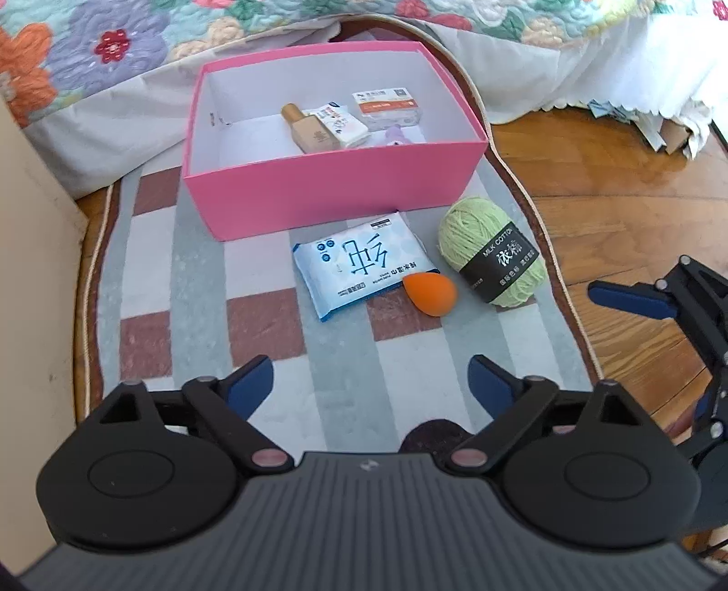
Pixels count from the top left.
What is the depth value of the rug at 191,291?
31.2 cm.
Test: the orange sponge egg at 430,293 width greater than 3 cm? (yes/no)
Yes.
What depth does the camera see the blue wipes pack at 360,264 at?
32.3 cm.
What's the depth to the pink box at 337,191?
31.3 cm.
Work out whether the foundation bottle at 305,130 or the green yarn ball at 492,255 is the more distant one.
The foundation bottle.
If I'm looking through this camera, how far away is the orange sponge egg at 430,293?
30.3 cm.
